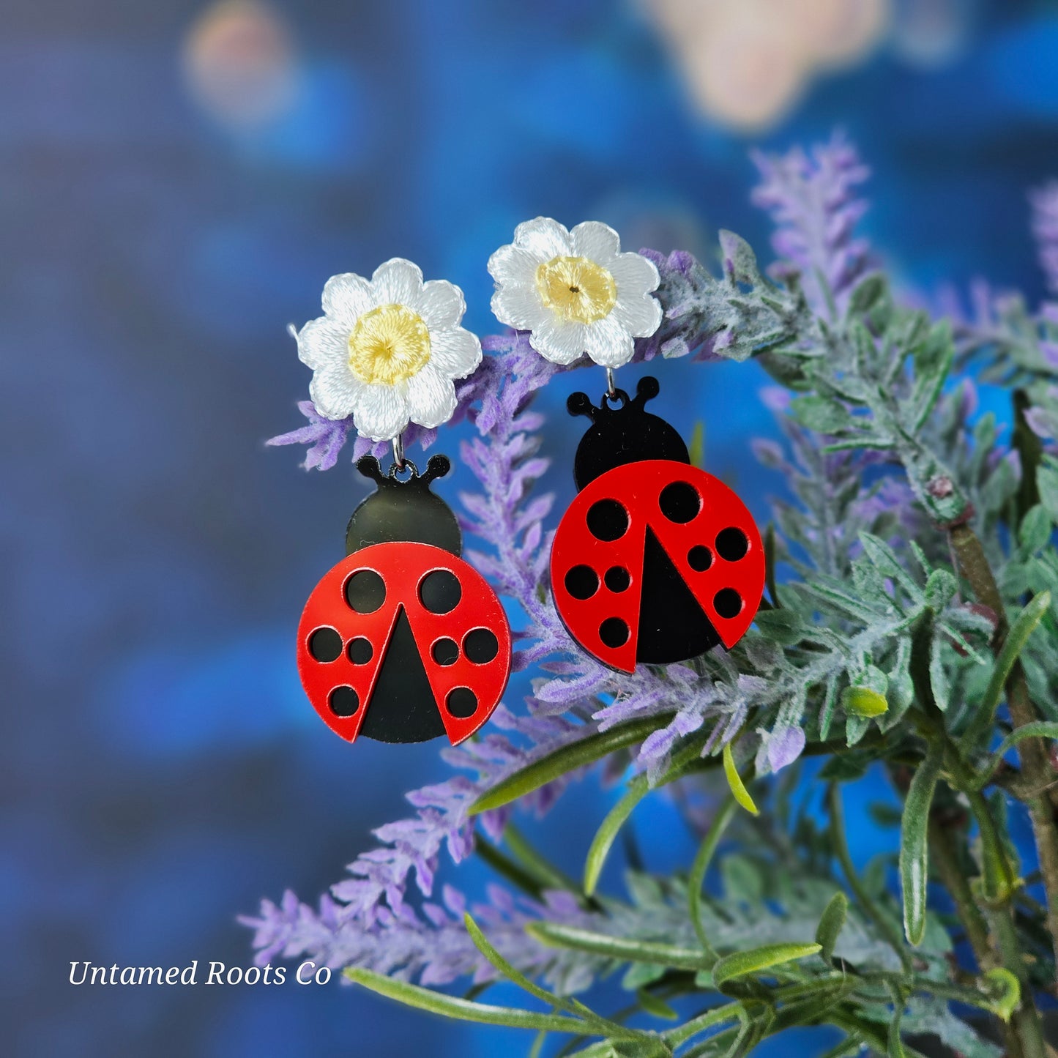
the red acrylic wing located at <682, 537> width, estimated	2.7 centimetres
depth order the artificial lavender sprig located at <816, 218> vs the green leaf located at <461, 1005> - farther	the artificial lavender sprig
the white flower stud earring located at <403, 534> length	6.4 centimetres
